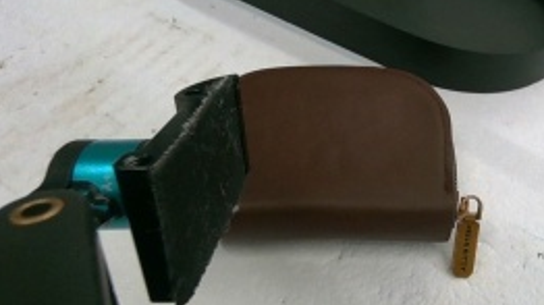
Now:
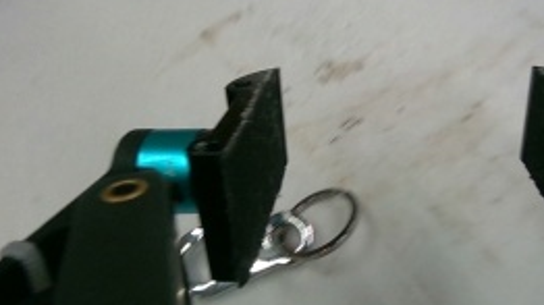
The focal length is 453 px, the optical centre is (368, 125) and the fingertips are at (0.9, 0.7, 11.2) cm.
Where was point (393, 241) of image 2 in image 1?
[12, 183]
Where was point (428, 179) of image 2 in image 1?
[51, 136]
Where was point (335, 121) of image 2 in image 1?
out of view
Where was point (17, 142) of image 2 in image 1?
out of view
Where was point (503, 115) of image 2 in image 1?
[120, 84]
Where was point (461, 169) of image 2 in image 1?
[80, 125]
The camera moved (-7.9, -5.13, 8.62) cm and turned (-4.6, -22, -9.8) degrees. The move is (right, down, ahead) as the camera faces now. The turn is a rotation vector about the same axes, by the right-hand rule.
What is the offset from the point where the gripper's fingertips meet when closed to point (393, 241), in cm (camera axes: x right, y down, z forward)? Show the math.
Match in image 1: (12, 183)
Lens distortion: small
Corrected for the turn = (12, 183) rotated by (4.6, 22, 9.8) degrees = (236, 102)
Shift in x = 236 - 393 = -157 px
Pixels from centre = 236 - 368 = -132 px
Depth = (focal length · move right - pixels from centre · move ahead) / shift = (453 · (-7.9) - (-132) · 8.62) / (-157) = (-3578.7 - (-1137.84)) / (-157) = -2440.86 / (-157) = 15.5 cm
Right of the camera = (x - centre x) · depth / focal length = (393 - 368) · 15.5 / 453 = 0.9 cm
Down from the camera = (y - centre y) · depth / focal length = (241 - 125) · 15.5 / 453 = 4.0 cm
From the fingertips = (right, down, depth) - fingertips = (0.9, 4.0, 15.5) - (0.9, 0.7, 11.2) = (0.0, 3.3, 4.3) cm
Is that point where the fingertips would close? no
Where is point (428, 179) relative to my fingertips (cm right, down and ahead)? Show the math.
Match in image 1: (51, 136)
Lens distortion: small
Corrected for the turn = (51, 136) rotated by (4.6, 22, 9.8) degrees = (267, 68)
Shift in x = 267 - 428 = -161 px
Pixels from centre = 267 - 368 = -101 px
Depth = (focal length · move right - pixels from centre · move ahead) / shift = (453 · (-7.9) - (-101) · 8.62) / (-161) = (-3578.7 - (-870.62)) / (-161) = -2708.08 / (-161) = 16.8 cm
Right of the camera = (x - centre x) · depth / focal length = (428 - 368) · 16.8 / 453 = 2.2 cm
Down from the camera = (y - centre y) · depth / focal length = (179 - 125) · 16.8 / 453 = 2.0 cm
From the fingertips = (right, down, depth) - fingertips = (2.2, 2.0, 16.8) - (0.9, 0.7, 11.2) = (1.3, 1.3, 5.6) cm
Is that point where the fingertips would close? no
